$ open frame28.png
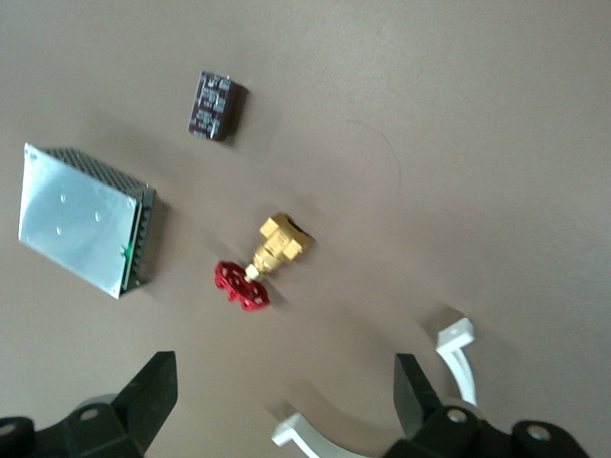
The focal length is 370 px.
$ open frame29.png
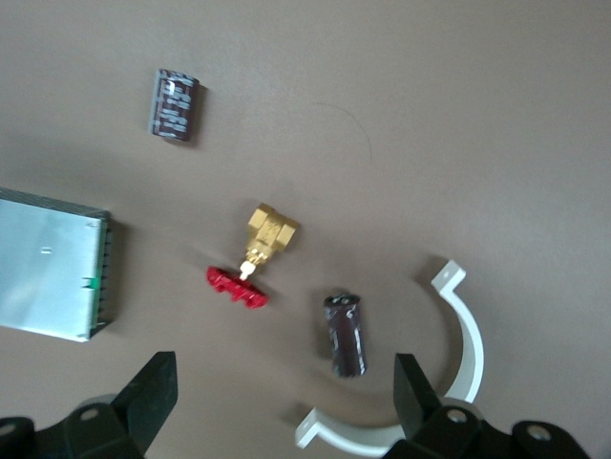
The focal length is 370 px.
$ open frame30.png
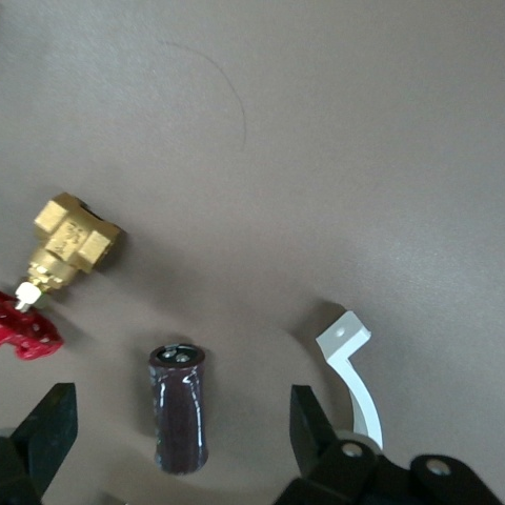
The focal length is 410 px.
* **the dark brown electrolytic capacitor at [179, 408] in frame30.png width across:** 25 millimeters
